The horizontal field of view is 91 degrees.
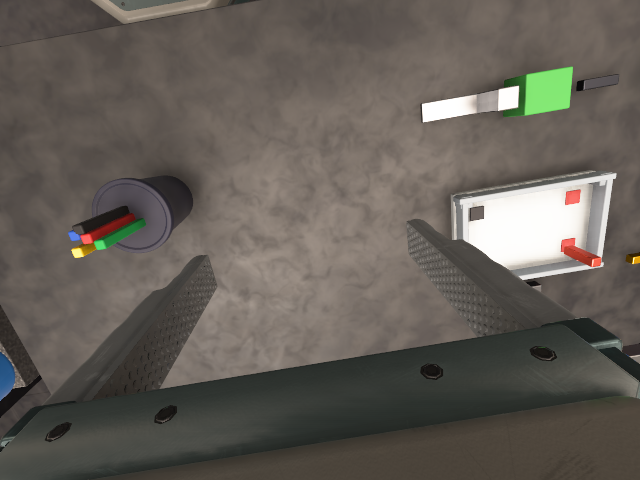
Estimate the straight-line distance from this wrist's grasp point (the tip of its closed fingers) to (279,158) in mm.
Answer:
297

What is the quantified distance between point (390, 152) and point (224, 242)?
294mm

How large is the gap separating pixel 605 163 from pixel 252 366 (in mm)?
678

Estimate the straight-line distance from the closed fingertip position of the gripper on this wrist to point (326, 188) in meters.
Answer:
0.293

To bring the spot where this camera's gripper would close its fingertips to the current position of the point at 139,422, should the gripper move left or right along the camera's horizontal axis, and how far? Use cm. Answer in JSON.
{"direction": "left", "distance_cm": 3.2}

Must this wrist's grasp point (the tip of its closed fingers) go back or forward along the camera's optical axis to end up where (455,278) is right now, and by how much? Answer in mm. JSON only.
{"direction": "back", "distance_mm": 71}

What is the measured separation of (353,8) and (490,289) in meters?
0.438

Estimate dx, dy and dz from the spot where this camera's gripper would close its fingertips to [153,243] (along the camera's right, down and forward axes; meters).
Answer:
(-0.200, -0.005, 0.184)

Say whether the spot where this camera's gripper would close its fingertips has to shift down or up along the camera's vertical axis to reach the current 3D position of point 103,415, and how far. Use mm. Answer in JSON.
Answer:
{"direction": "down", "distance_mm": 30}

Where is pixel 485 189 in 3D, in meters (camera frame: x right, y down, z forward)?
(0.254, -0.078, 0.486)

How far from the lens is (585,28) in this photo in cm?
43.0

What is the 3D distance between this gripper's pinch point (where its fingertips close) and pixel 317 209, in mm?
295

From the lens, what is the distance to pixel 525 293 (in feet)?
0.351

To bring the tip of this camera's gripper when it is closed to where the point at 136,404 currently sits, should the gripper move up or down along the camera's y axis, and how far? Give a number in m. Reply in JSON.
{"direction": "down", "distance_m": 0.029}

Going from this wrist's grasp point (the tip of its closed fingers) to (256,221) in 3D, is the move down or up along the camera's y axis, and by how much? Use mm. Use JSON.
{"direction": "up", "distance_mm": 39}

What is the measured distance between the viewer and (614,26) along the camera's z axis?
431 mm

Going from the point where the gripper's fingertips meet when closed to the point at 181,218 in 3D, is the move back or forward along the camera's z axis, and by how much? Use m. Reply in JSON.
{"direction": "forward", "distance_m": 0.231}

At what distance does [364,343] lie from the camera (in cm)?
58.2

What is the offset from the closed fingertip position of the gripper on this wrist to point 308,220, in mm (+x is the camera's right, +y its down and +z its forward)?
(-12, -40, 294)

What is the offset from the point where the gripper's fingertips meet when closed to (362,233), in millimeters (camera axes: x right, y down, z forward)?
(76, -20, 305)
